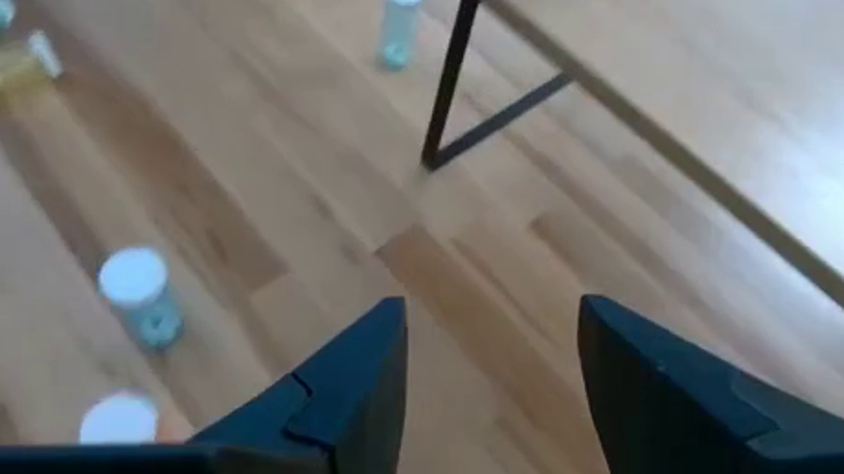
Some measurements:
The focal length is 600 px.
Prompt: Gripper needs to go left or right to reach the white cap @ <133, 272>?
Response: left

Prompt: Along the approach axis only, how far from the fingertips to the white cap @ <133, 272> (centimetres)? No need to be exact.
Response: 14

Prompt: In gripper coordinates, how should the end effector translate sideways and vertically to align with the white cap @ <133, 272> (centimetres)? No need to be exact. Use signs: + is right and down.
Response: -15, 6

